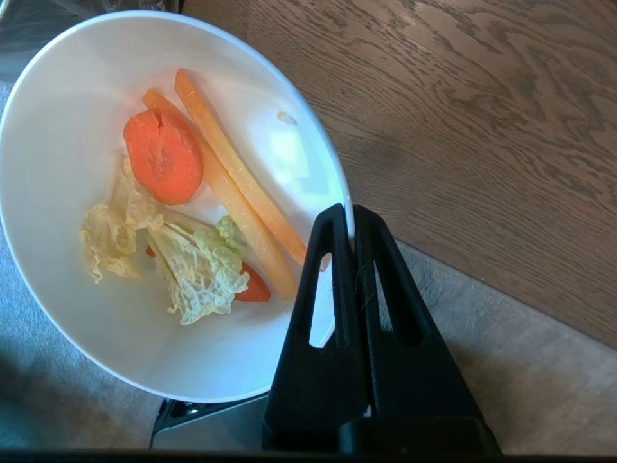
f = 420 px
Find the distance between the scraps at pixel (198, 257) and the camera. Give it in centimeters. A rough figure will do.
~15cm
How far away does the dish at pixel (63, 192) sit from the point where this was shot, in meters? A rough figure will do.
~0.15m
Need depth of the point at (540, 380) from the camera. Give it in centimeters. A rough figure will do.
~81cm
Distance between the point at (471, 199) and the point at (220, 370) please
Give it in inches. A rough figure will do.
~24in
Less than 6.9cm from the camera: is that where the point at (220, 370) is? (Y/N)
N
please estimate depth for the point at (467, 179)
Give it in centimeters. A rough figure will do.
~64cm
